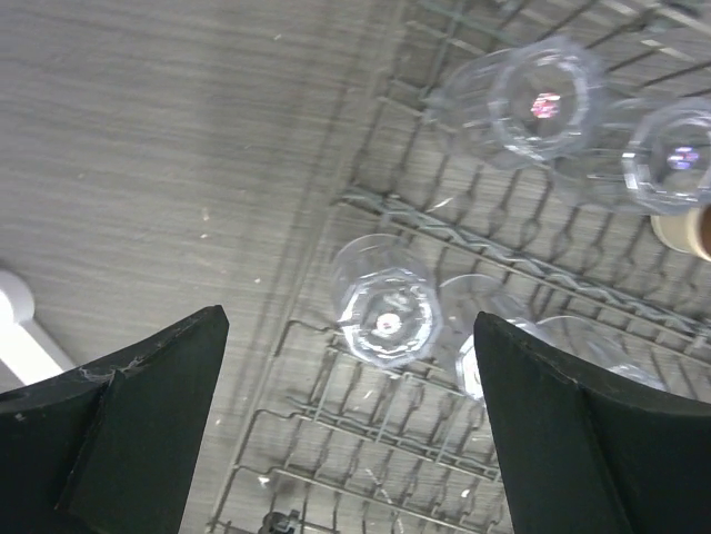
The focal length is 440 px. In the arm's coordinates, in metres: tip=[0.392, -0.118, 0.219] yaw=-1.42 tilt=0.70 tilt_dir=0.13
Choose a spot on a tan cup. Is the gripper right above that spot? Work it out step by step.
Tan cup: at (684, 233)
Spot straight below the gripper: (346, 243)
Offset right in the picture ~ 0.246 m
Offset up in the picture ~ 0.015 m
Picture right, in the arm's axes = (cos(yaw), sin(yaw)) = (cos(-1.42), sin(-1.42)) = (0.150, -0.989)
Picture up, in the arm's axes = (-sin(yaw), cos(yaw)) = (0.989, 0.150)
Move = offset right * picture right + offset up * picture up = 0.246 * (0.150, -0.989) + 0.015 * (0.989, 0.150) = (0.052, -0.241) m
New position = tip + move = (0.392, -0.118) + (0.052, -0.241) = (0.444, -0.359) m
Length of the move = sqrt(0.052**2 + (-0.241)**2) = 0.247 m
Lined up (within 0.02 m)? 0.247 >= 0.02, so no
